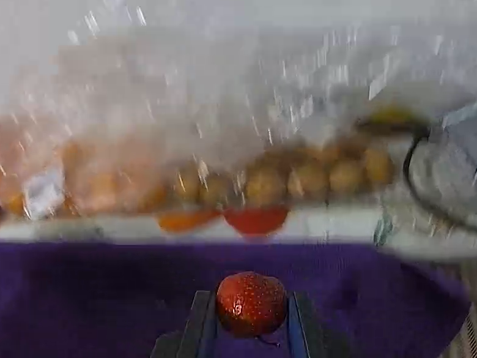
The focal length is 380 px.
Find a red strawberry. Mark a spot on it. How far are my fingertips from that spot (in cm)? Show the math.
Where the fingertips would meet: at (254, 310), depth ~ 12.9 cm
Red strawberry: at (249, 300), depth ~ 10.9 cm
Forward = object depth - fingertip depth = 10.9 - 12.9 = -2.0 cm
Right of the fingertips ~ -0.2 cm
Down from the fingertips ~ -0.9 cm
Total distance = sqrt(forward**2 + right**2 + down**2) = sqrt((-2.0)**2 + (-0.2)**2 + (-0.9)**2) = 2.2 cm
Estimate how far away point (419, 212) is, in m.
0.19
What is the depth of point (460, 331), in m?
0.17
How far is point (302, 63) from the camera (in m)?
0.18
